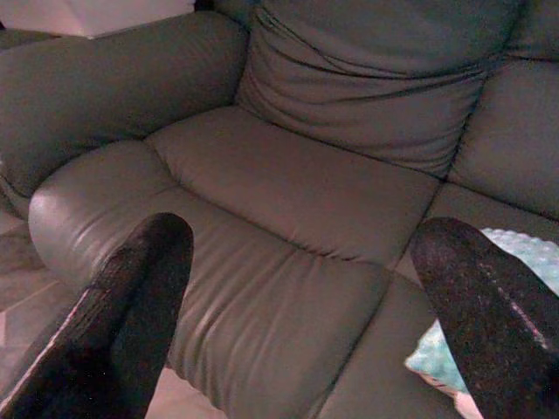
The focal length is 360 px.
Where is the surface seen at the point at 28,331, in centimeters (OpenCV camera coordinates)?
(-63.6, 30.4, 88.2)

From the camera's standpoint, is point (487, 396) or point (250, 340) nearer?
point (487, 396)

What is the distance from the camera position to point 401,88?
0.667 meters

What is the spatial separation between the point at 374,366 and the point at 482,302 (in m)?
0.348

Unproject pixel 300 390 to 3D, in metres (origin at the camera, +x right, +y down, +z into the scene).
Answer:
(0.017, 0.189, 0.369)

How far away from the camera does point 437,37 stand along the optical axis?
61.6 centimetres

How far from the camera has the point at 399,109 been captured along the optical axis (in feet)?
2.220

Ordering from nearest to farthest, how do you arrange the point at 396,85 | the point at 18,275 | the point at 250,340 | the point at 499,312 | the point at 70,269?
1. the point at 499,312
2. the point at 250,340
3. the point at 70,269
4. the point at 396,85
5. the point at 18,275

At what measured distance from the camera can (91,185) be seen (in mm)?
569

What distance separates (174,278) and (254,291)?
36.8 cm

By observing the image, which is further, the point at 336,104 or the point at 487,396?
the point at 336,104

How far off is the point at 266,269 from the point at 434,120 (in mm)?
437

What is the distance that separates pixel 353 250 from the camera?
0.524 metres

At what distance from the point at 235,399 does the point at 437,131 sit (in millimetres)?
567

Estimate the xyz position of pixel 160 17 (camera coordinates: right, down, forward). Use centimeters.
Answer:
(-28.4, -44.4, 81.4)

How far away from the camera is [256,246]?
508mm

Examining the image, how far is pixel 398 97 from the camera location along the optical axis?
2.208ft

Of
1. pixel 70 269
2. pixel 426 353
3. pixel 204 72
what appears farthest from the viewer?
pixel 204 72

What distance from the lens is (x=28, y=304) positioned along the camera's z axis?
0.938 meters

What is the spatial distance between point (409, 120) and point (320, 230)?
299 millimetres

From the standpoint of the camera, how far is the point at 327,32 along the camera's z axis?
2.251ft

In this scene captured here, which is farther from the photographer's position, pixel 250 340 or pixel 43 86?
pixel 43 86

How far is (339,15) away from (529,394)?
28.52 inches
